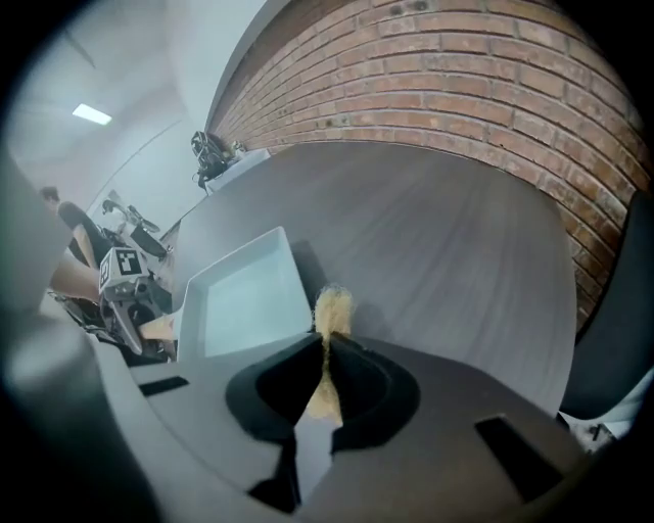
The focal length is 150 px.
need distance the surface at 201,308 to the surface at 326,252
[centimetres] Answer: 23.7
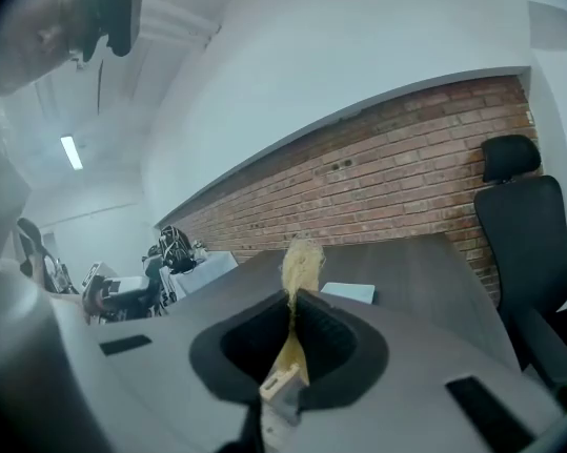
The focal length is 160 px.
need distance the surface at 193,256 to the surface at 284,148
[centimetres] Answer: 135.6
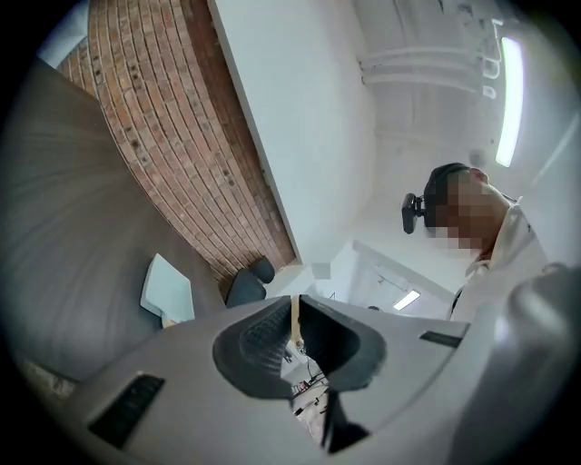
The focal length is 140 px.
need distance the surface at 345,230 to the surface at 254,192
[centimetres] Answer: 135.0
